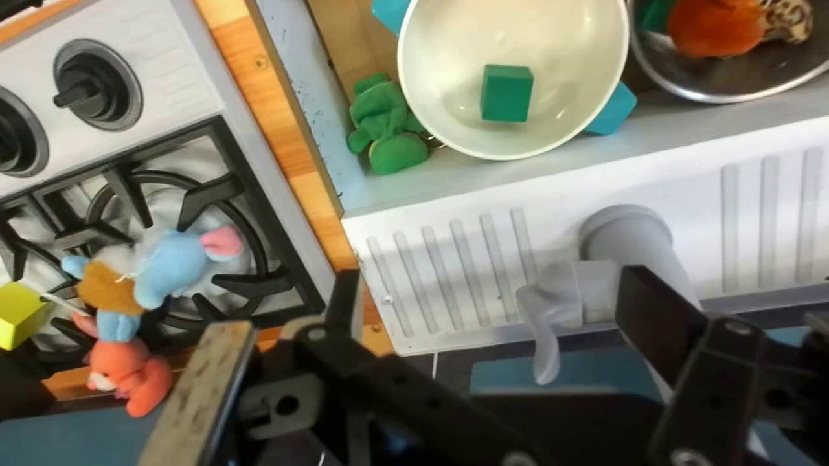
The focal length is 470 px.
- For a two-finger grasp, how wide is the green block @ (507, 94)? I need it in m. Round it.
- Approximately 0.03 m.
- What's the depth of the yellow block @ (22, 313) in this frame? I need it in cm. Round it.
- Maybe 32 cm.
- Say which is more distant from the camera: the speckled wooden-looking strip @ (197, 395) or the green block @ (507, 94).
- The green block is farther.
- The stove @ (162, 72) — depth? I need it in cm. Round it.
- I'd estimate 25 cm.
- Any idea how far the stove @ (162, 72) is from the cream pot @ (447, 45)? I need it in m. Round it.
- approx 0.17 m
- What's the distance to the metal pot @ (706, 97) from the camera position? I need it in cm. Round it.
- 27 cm.
